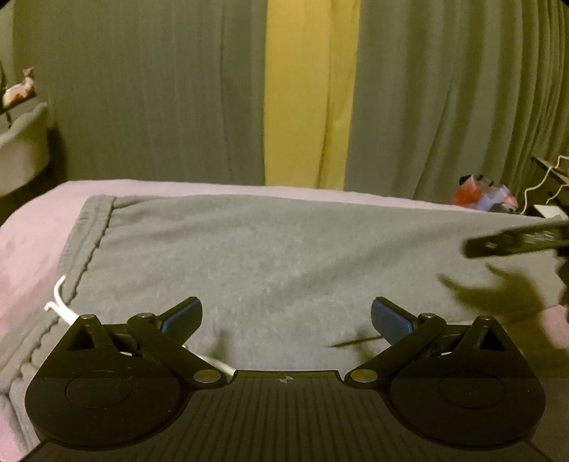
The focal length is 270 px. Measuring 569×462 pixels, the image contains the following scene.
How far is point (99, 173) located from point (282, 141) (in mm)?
935

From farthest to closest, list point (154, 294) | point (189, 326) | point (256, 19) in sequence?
1. point (256, 19)
2. point (154, 294)
3. point (189, 326)

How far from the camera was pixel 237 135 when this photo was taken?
945 millimetres

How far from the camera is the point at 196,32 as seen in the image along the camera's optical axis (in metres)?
0.717

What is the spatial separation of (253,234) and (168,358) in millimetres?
222

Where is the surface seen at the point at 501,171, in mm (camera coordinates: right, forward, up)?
(978, 871, 289)

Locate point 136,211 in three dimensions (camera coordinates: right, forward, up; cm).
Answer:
(-19.1, 30.3, 3.1)

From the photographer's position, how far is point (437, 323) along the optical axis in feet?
0.274

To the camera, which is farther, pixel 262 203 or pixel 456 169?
pixel 456 169

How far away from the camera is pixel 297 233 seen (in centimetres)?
29.2

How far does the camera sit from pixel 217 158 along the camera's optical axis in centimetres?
99.4

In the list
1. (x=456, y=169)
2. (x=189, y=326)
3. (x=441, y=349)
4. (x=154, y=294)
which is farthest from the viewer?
(x=456, y=169)

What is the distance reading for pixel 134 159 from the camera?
1013mm

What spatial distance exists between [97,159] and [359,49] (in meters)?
1.248

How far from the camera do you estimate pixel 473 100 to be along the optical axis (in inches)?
29.06

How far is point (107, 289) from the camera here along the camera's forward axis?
210mm

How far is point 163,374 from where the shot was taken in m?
0.057

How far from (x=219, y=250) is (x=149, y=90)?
0.968 meters

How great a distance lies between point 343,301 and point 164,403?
193 mm

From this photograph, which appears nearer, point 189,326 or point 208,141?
point 189,326

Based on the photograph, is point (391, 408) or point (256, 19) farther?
point (256, 19)

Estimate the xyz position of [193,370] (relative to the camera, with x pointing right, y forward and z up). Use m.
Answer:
(-0.025, 0.063, -0.037)

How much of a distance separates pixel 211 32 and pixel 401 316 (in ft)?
3.378
